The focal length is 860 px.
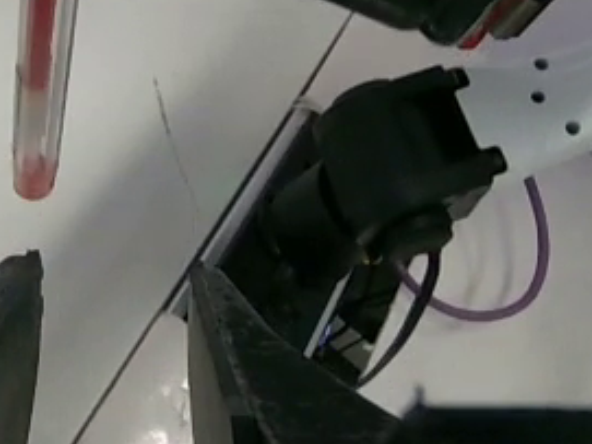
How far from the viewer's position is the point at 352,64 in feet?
2.153

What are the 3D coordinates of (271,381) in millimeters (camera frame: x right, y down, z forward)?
(-3, 17, 92)

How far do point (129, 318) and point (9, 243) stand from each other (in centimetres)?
7.6

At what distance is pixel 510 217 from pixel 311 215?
0.259 metres

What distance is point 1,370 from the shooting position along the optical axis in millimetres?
113

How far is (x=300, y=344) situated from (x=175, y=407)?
8.8cm

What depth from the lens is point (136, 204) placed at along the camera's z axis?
49.2cm

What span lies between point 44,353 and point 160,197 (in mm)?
124

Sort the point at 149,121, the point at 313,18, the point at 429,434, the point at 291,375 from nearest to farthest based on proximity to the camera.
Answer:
1. the point at 429,434
2. the point at 291,375
3. the point at 149,121
4. the point at 313,18

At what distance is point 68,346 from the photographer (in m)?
0.432

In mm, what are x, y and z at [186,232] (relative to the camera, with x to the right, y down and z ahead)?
(-65, 6, 506)

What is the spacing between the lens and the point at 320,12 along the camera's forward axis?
2.187 feet

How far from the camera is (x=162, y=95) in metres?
0.539

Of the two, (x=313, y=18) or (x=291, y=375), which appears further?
(x=313, y=18)

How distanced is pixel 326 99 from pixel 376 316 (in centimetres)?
16.4

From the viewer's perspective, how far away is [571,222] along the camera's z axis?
73.6 cm

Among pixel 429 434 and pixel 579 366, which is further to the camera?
pixel 579 366

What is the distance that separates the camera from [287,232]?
0.504m

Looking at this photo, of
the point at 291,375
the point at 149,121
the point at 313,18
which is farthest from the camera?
the point at 313,18

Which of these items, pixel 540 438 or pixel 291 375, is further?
pixel 291 375

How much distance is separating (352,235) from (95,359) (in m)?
0.150

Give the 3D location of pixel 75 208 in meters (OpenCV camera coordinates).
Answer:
(-0.123, -0.007, 0.466)

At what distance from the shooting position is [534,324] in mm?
656
